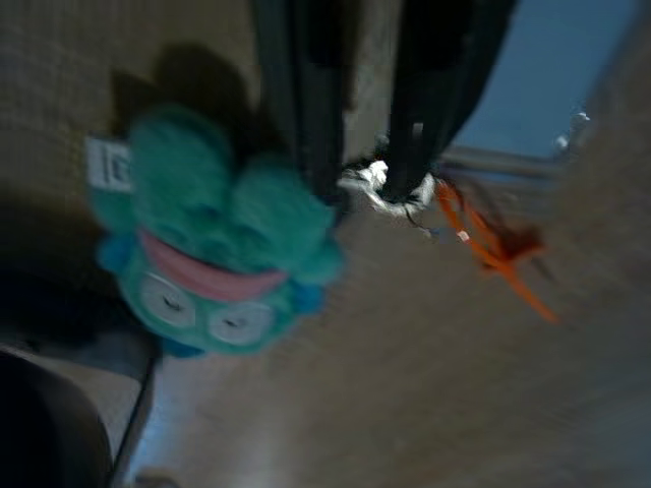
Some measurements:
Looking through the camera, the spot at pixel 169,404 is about 29.7 centimeters away.
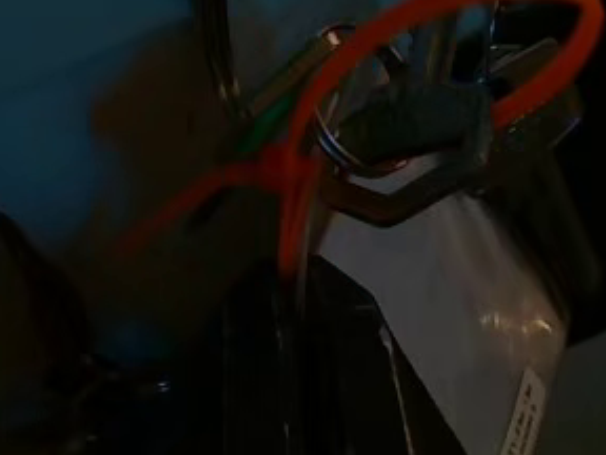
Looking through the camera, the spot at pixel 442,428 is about 8.1 centimeters away.
